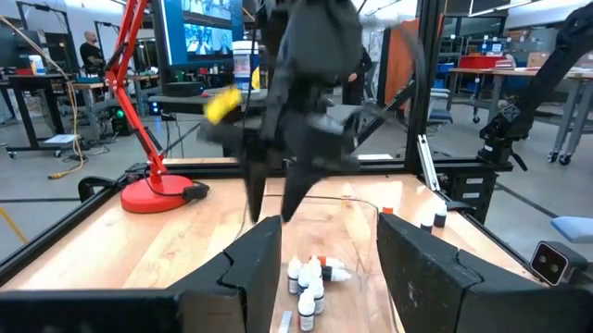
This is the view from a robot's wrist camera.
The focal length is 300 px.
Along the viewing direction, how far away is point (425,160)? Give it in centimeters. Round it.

Somewhere near 71 centimeters.

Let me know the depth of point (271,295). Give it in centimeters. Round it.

Roughly 9 centimeters.

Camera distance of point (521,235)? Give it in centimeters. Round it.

I'd estimate 194 centimeters.

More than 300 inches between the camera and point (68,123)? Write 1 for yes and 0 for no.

0

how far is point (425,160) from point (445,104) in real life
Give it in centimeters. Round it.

That's roughly 426 centimeters.

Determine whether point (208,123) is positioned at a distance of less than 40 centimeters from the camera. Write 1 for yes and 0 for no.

1

